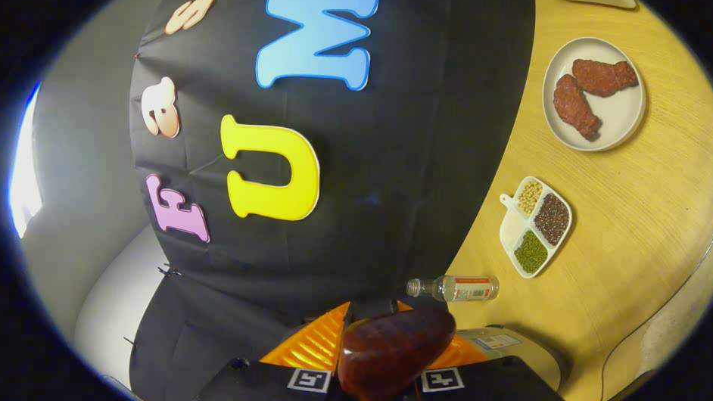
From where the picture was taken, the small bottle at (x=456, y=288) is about 421 mm away.
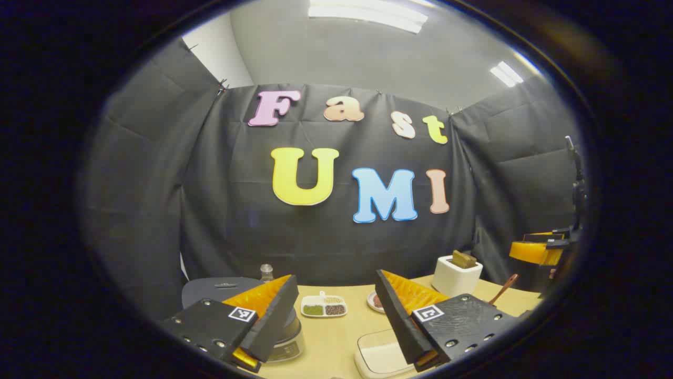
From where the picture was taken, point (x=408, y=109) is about 1000 mm away.
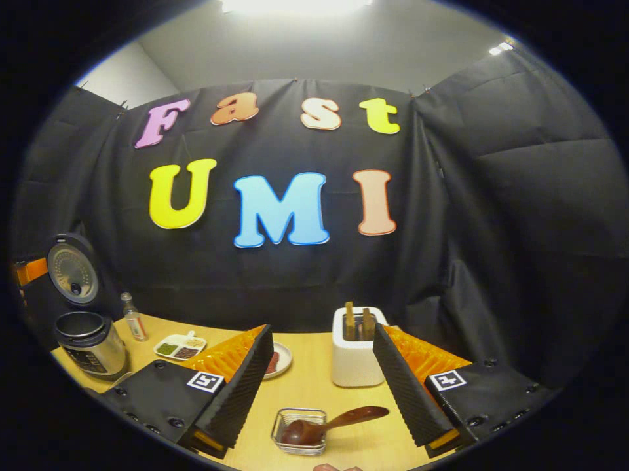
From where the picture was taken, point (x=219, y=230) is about 718 mm away.
